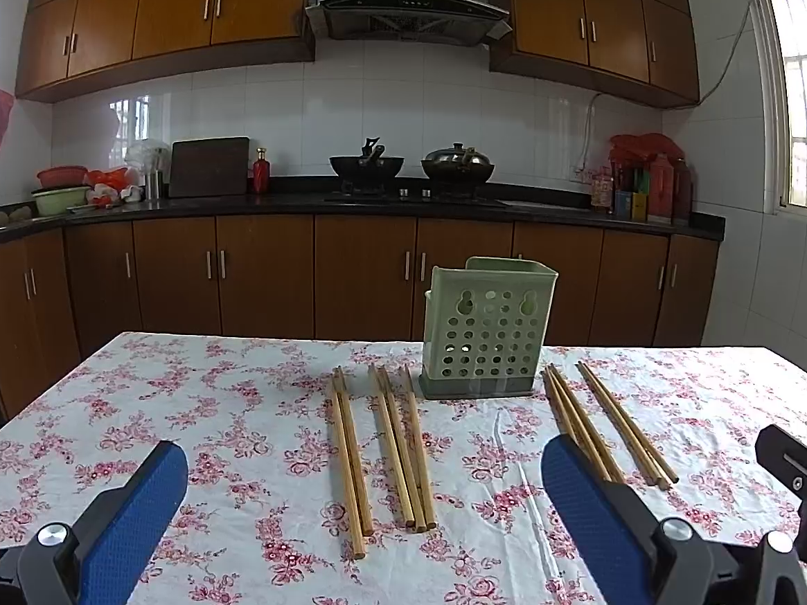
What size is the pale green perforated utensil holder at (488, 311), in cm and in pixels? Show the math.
Physical span ≈ 15.2 cm
Edges: (484, 396), (493, 258)
Span in the image = √((493 − 484)² + (396 − 258)²) = 138 px
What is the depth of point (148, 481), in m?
0.088
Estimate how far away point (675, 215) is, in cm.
168.6
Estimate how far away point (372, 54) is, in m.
1.810
